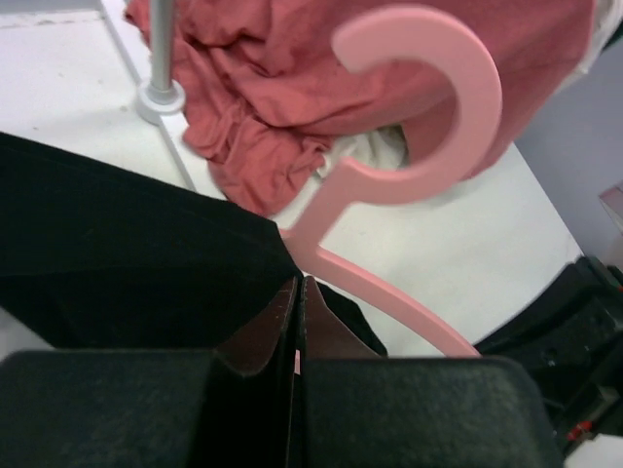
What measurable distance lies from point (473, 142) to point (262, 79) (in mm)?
433

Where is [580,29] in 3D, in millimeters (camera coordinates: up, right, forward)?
(199, 253, 361)

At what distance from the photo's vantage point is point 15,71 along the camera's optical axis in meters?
0.447

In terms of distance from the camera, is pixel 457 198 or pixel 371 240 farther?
pixel 457 198

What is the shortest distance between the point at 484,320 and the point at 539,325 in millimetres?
343

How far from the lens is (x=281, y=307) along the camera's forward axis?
0.114 meters

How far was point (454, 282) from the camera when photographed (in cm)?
55.9

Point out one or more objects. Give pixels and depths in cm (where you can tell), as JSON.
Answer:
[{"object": "t-shirt", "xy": [117, 253]}, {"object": "pink hanger", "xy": [479, 107]}, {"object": "red shirt", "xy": [273, 88], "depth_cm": 50.9}]

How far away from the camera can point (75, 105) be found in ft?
1.502

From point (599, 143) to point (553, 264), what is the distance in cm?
21.7

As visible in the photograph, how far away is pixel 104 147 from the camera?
1.483ft

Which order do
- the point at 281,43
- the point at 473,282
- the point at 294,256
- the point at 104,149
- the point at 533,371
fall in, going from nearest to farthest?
1. the point at 294,256
2. the point at 533,371
3. the point at 104,149
4. the point at 281,43
5. the point at 473,282

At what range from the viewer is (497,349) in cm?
24.9

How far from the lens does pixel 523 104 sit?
0.434 meters

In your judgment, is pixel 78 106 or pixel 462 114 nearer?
pixel 462 114

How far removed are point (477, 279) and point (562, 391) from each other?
0.365 meters

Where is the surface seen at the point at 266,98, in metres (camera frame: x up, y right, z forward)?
(0.182, -0.068, 0.499)

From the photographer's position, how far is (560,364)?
216 millimetres
